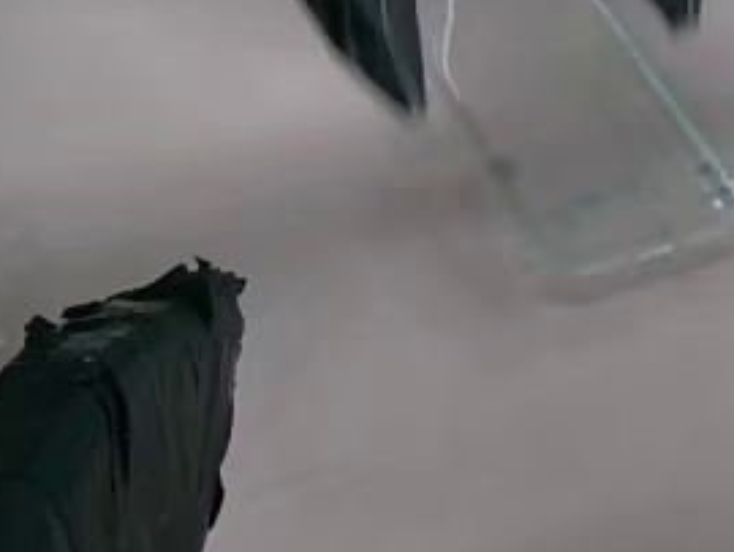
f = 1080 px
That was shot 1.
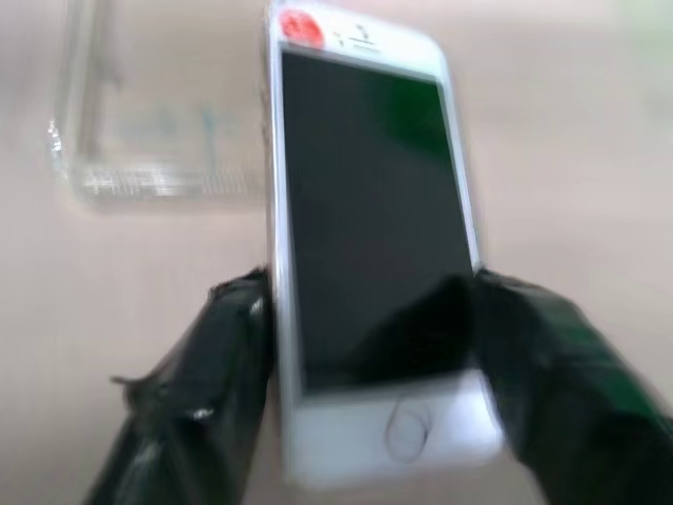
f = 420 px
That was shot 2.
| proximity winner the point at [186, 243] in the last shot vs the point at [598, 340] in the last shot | the point at [598, 340] in the last shot |
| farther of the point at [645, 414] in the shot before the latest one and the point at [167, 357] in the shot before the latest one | the point at [645, 414] in the shot before the latest one |
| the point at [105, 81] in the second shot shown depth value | 4.5 inches |
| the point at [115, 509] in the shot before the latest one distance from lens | 2.9 inches |
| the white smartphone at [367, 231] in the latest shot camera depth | 3.8 inches |
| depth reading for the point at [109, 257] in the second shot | 3.9 inches |
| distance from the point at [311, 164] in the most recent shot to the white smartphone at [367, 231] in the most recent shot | 0.8 inches |
